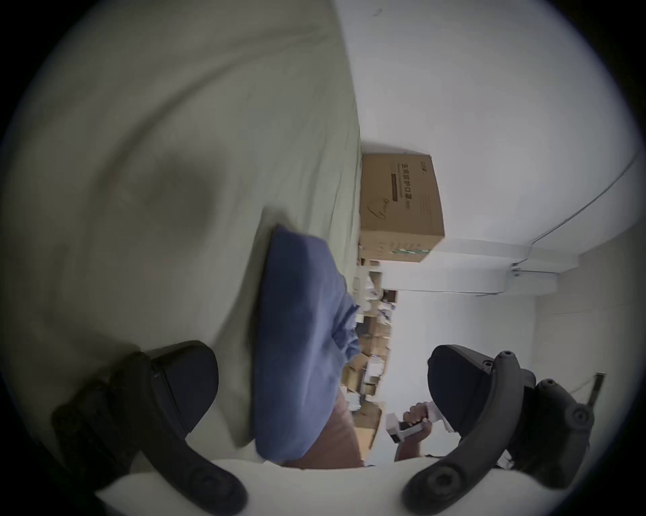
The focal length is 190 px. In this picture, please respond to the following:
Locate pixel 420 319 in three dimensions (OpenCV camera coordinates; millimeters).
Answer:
(1752, 1104, 3061)

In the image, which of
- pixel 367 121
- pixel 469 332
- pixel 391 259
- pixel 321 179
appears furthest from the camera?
pixel 469 332

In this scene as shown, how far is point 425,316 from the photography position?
3052mm

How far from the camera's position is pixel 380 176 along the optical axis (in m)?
1.087

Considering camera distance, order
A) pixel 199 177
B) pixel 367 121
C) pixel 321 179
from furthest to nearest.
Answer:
pixel 367 121 → pixel 321 179 → pixel 199 177

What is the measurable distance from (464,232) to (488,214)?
1.641ft

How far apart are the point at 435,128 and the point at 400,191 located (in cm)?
46.5

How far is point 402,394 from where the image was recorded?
270.7 centimetres

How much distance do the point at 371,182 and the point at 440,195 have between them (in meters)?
0.818

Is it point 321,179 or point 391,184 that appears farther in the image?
point 391,184

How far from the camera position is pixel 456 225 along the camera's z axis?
182.8 cm

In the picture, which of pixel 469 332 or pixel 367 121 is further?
pixel 469 332

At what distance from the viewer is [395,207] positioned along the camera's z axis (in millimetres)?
1008

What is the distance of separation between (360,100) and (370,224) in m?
0.693

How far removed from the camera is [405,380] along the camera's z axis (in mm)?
2790

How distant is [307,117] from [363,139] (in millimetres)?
1100

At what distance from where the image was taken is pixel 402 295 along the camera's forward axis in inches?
128.36

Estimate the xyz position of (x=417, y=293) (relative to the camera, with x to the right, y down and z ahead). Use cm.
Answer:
(172.5, 64.0, 320.6)

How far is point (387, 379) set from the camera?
286.4cm

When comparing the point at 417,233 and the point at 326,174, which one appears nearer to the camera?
the point at 326,174

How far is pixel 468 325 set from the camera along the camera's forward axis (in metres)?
2.811

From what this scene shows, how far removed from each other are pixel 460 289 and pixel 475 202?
2228mm

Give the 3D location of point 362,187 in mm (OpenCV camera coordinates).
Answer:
(238, -428, 1085)
